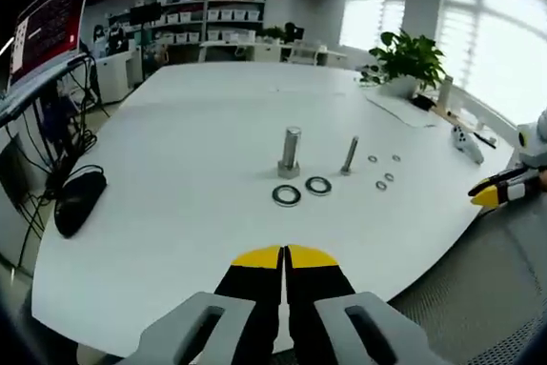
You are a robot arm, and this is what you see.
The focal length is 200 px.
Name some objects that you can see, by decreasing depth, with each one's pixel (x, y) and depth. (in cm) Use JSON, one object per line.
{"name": "white storage bin", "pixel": [212, 35], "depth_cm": 453.3}
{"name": "white storage bin", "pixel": [193, 37], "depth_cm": 439.0}
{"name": "white storage bin", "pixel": [225, 14], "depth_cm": 430.9}
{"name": "white storage bin", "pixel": [180, 38], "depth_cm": 428.4}
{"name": "white storage bin", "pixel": [212, 14], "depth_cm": 422.4}
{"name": "white storage bin", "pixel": [184, 17], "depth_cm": 402.4}
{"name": "green potted plant", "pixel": [275, 33], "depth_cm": 322.1}
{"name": "green potted plant", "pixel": [406, 64], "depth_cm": 77.0}
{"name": "large metal bolt", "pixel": [288, 168], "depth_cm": 27.4}

